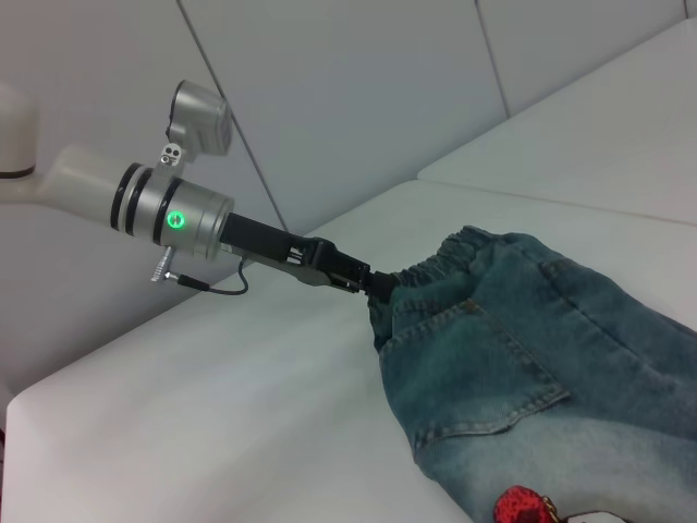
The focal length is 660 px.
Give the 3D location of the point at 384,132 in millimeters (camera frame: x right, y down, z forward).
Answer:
(40, -180, 907)

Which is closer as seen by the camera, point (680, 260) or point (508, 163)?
point (680, 260)

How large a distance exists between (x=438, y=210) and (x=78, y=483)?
1.535 ft

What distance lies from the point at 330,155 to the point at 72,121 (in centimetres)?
31.7

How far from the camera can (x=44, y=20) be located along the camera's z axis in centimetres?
71.7

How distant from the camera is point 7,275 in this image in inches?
31.17

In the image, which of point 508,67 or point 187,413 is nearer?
point 187,413

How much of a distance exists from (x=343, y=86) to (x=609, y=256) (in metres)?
0.456

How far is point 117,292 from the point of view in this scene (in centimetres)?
84.9

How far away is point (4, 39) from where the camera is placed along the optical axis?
0.698m

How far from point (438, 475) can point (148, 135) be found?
0.551 m

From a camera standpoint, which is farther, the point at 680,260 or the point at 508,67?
the point at 508,67

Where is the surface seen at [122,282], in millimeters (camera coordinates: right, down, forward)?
(-297, 25, 844)

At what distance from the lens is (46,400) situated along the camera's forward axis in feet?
2.523

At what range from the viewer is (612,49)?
1.023 meters

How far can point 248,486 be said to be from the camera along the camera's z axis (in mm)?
482

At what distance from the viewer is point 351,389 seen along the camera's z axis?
1.767ft

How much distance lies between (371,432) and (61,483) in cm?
30.3

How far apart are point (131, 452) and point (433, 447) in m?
0.304

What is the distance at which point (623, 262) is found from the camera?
20.70 inches

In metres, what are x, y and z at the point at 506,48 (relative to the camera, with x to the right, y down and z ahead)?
(0.216, -0.307, 0.950)
